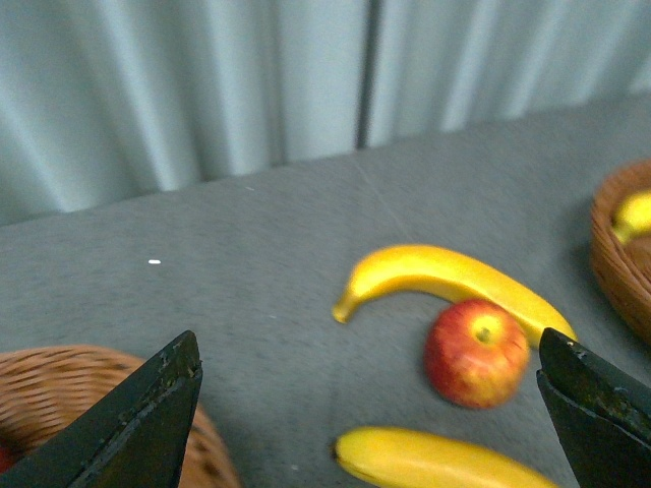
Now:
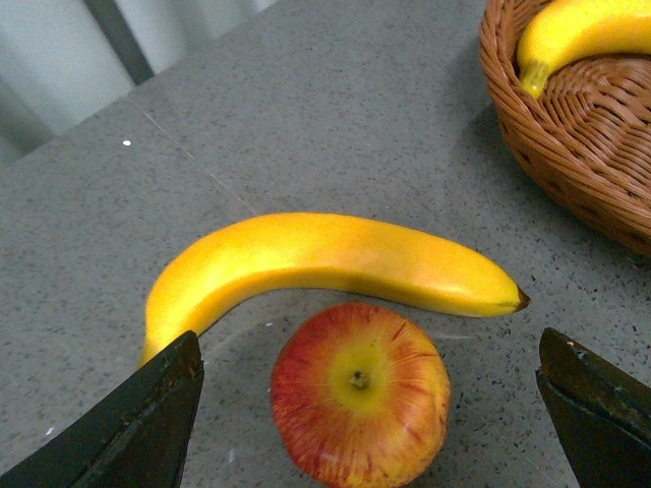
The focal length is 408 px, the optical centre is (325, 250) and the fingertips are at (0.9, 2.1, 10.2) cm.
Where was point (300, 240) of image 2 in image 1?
[456, 267]
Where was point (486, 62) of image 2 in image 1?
[594, 212]
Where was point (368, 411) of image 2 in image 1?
[489, 346]
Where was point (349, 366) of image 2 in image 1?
[482, 324]
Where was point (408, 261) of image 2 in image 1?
[514, 299]
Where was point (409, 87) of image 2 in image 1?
[534, 211]
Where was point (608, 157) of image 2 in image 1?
out of view
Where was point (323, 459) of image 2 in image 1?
[463, 357]
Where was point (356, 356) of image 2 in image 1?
[487, 321]
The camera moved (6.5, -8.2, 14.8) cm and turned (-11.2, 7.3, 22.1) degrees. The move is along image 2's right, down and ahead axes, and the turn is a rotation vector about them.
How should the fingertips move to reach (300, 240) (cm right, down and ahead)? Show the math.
In image 1: (456, 267)
Lens distortion: small
Without the rotation = (456, 267) rotated by (11.2, -7.3, -22.1) degrees = (386, 149)
Disparity in y = 149 − 240 = -91 px
Pixels from centre = 149 − 250 = -101 px
Depth = (focal length × move down − pixels from centre × move ahead) ÷ disparity = (408 × (-8.2) − (-101) × 14.8) ÷ (-91) = (-3345.6 − (-1494.8)) ÷ (-91) = -1850.8 ÷ (-91) = 20.3 cm
Right of the camera = (x − centre x) × depth ÷ focal length = (300 − 325) × 20.3 ÷ 408 = -1.2 cm
Down from the camera = (y − centre y) × depth ÷ focal length = (240 − 250) × 20.3 ÷ 408 = -0.5 cm
Offset = (right, down, depth) − fingertips = (-1.2, -0.5, 20.3) − (0.9, 2.1, 10.2) = (-2.1, -2.6, 10.1) cm
Between the fingers? no
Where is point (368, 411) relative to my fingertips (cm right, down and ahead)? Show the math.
In image 1: (489, 346)
Lens distortion: small
Without the rotation = (489, 346) rotated by (11.2, -7.3, -22.1) degrees = (438, 209)
Disparity in y = 209 − 411 = -202 px
Pixels from centre = 209 − 250 = -41 px
Depth = (focal length × move down − pixels from centre × move ahead) ÷ disparity = (408 × (-8.2) − (-41) × 14.8) ÷ (-202) = (-3345.6 − (-606.8)) ÷ (-202) = -2738.8 ÷ (-202) = 13.6 cm
Right of the camera = (x − centre x) × depth ÷ focal length = (368 − 325) × 13.6 ÷ 408 = 1.4 cm
Down from the camera = (y − centre y) × depth ÷ focal length = (411 − 250) × 13.6 ÷ 408 = 5.4 cm
Offset = (right, down, depth) − fingertips = (1.4, 5.4, 13.6) − (0.9, 2.1, 10.2) = (0.5, 3.3, 3.4) cm
Between the fingers? no
